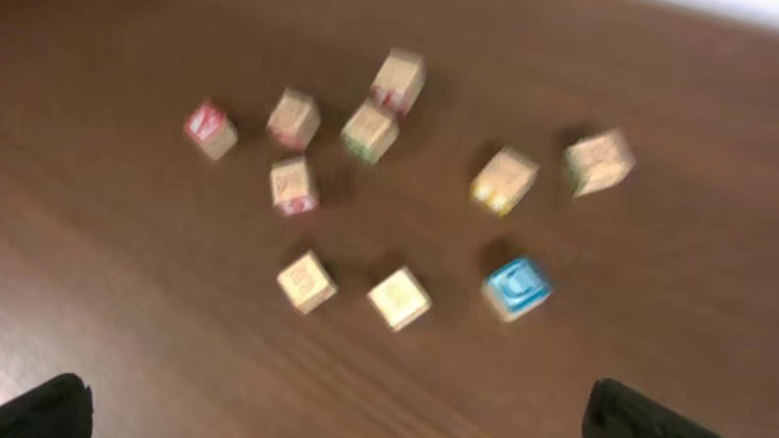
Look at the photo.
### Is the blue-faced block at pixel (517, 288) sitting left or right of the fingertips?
right

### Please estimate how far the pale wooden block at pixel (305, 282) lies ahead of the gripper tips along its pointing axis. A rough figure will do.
25 cm

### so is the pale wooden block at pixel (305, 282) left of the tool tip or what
yes

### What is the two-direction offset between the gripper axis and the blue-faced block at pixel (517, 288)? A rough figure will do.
right: 12 cm, down: 12 cm

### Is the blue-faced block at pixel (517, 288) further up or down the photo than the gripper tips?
up

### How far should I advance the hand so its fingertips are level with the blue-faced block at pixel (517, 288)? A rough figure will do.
22 cm

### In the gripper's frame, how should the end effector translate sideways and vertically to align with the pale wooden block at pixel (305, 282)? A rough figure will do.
left: 2 cm, down: 13 cm

